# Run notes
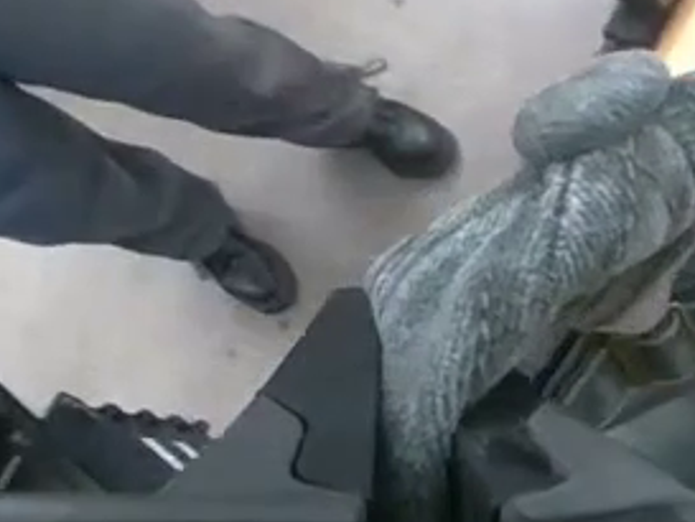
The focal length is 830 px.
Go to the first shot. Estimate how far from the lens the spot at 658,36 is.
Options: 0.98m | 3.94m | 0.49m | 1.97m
0.49m
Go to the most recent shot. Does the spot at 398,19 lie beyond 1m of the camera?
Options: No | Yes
Yes
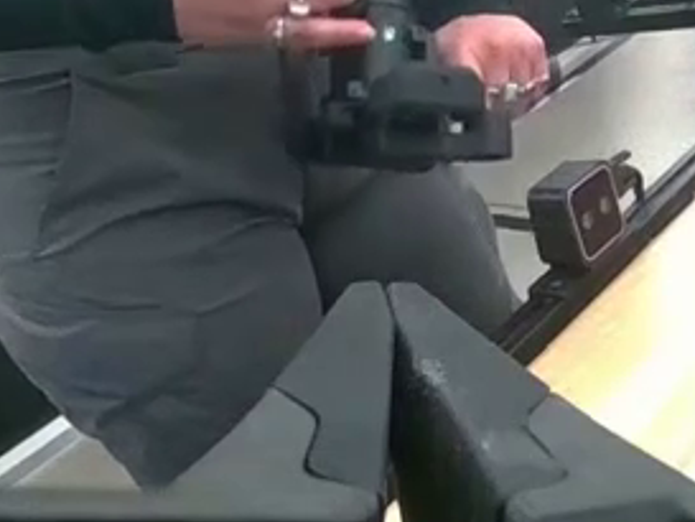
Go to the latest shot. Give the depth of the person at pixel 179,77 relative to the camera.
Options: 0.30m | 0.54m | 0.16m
0.54m
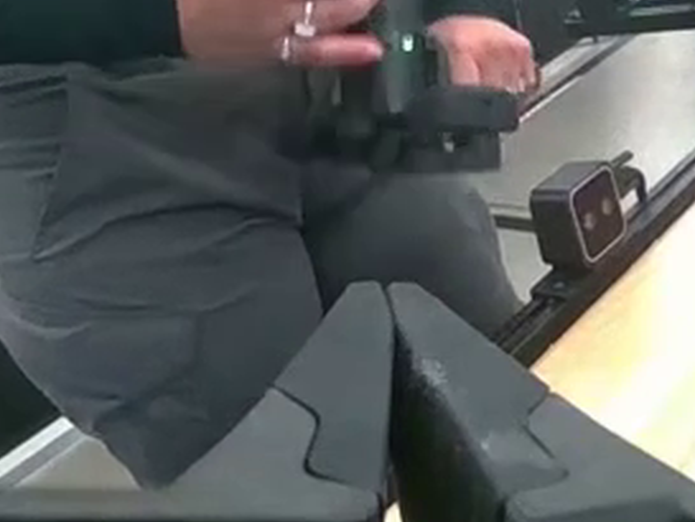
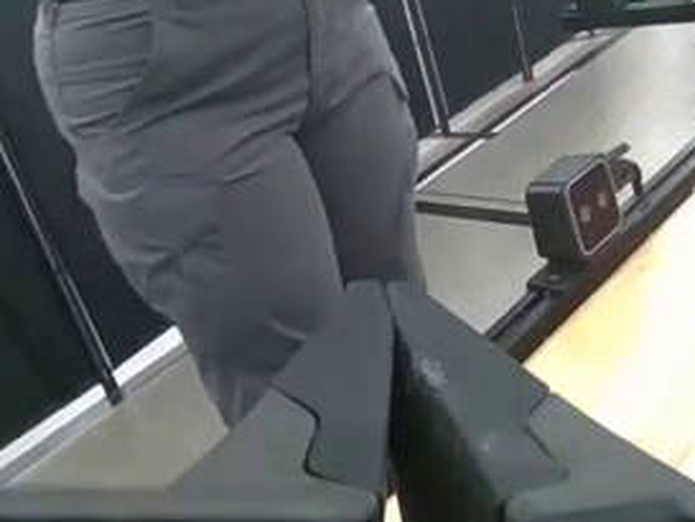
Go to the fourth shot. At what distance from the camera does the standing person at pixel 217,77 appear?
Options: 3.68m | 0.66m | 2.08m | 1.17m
0.66m
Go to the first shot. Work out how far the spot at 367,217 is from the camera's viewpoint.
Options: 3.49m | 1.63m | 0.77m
1.63m
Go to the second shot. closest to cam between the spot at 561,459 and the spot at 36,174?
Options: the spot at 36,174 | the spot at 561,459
the spot at 561,459
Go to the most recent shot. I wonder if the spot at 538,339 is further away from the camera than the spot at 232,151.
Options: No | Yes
No
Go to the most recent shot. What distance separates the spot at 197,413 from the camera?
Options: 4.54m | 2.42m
2.42m
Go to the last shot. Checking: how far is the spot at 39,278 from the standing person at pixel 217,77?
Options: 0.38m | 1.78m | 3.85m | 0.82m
1.78m
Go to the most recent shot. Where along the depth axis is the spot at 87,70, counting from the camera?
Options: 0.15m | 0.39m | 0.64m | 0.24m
0.64m
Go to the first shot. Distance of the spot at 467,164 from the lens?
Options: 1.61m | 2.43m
1.61m
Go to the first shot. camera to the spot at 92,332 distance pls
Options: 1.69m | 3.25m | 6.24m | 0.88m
1.69m
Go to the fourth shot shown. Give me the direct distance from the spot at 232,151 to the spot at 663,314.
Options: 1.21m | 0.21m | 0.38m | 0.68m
0.38m
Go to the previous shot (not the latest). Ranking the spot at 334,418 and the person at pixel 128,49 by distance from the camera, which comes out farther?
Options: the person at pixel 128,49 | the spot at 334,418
the person at pixel 128,49
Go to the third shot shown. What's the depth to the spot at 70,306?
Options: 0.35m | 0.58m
0.58m
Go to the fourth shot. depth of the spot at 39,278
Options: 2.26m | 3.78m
2.26m
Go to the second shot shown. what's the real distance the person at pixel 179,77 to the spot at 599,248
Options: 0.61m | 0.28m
0.28m
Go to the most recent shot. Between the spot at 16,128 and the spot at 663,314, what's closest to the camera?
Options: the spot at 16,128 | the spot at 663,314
the spot at 663,314
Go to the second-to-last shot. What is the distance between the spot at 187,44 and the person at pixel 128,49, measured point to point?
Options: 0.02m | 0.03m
0.03m
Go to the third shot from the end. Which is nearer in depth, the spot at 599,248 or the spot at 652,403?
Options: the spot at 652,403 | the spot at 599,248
the spot at 652,403
